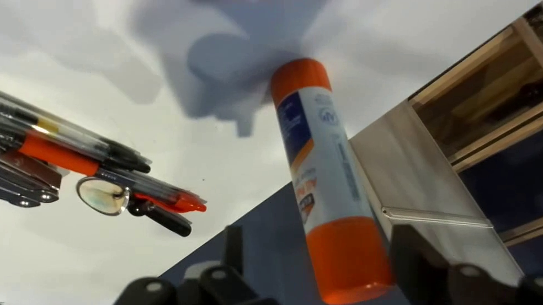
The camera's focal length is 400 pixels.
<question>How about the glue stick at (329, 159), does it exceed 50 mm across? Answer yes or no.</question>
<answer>no</answer>
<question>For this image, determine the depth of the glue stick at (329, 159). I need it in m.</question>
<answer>0.151 m</answer>
